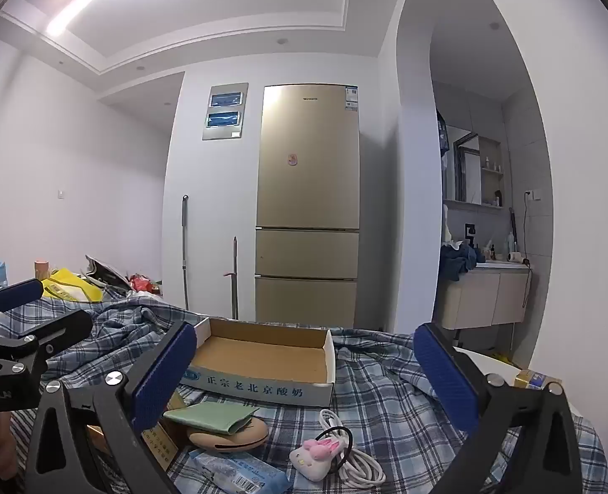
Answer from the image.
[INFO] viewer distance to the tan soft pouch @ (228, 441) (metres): 0.17
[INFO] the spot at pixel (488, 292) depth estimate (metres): 1.29
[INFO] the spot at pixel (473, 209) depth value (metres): 1.66
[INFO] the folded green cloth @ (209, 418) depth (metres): 0.20
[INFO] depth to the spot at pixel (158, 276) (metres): 3.12
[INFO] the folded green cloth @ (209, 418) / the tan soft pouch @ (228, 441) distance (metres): 0.04
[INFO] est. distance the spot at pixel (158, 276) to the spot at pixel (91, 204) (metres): 1.39
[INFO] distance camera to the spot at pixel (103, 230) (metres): 2.37
